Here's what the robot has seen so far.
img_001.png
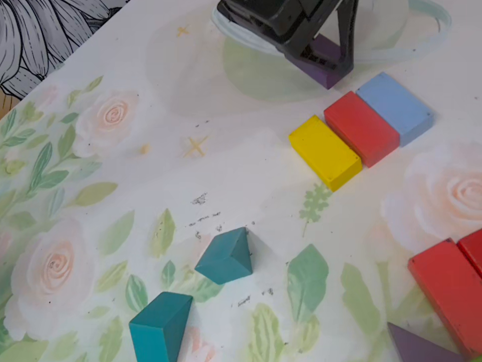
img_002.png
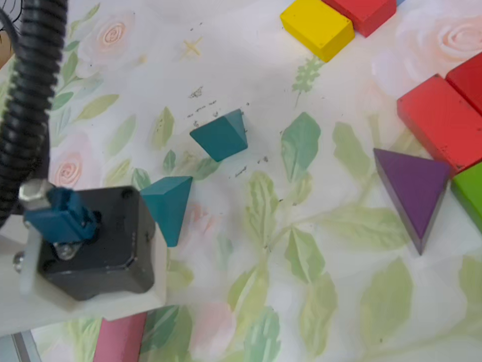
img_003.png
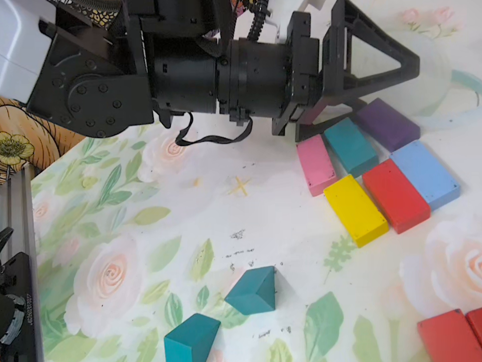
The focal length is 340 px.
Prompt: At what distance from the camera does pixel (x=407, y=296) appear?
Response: around 237 millimetres

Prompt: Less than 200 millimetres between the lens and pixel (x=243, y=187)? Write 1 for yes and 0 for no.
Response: 0

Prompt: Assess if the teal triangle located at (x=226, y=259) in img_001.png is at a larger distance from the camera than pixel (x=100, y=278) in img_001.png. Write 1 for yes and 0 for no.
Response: 0

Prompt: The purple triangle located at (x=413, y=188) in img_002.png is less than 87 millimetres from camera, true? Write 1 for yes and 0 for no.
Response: 0

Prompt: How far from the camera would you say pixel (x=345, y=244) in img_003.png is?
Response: around 284 millimetres

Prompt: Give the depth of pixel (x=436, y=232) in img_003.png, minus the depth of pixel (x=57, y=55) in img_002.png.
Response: 163 millimetres

